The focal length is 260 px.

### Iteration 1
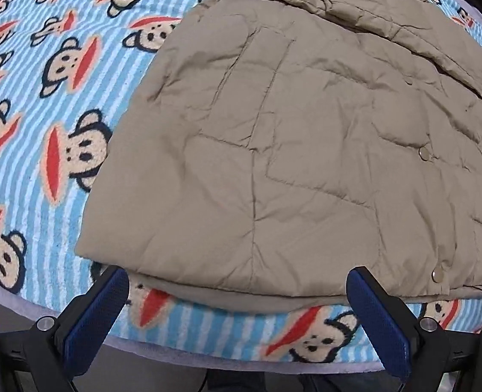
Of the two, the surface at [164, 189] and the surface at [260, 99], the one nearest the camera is the surface at [164, 189].

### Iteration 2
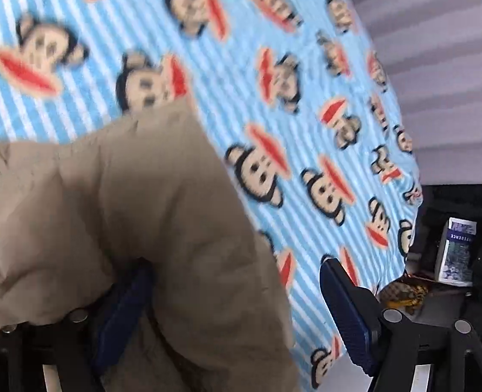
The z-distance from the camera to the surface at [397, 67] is 68.0 cm.
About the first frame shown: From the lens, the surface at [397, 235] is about 18.1 cm away.
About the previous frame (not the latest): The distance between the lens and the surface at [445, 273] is 18.0 cm.
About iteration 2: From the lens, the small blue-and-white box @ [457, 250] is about 63.7 cm away.
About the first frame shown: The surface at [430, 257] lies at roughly 17.6 cm from the camera.
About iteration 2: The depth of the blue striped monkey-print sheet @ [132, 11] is 18.5 cm.
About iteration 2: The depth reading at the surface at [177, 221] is 12.7 cm.
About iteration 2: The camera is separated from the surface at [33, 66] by 14.2 cm.
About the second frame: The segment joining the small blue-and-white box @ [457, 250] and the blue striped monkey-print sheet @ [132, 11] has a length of 99.2 cm.
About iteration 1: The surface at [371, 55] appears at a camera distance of 25.5 cm.
